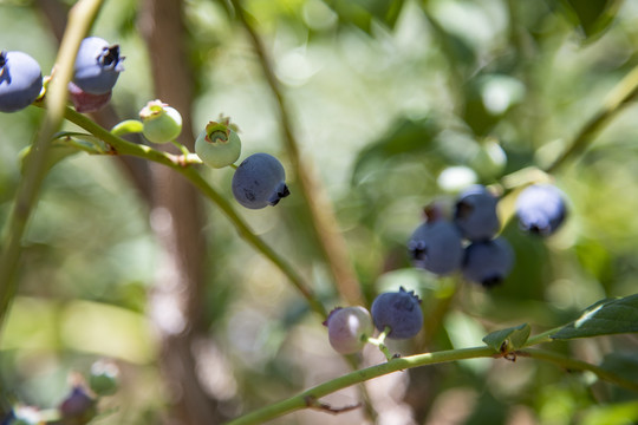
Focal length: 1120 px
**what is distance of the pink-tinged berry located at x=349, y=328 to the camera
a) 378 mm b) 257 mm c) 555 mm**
b

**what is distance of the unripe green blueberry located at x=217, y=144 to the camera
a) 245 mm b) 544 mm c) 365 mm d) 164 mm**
a

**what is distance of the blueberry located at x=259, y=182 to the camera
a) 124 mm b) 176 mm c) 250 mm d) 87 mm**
c

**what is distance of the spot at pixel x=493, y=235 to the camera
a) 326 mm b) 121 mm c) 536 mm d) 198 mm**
a

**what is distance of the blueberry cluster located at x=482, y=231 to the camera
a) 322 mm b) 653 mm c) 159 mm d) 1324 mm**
a

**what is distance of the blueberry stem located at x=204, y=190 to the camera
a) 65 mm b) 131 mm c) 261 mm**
c

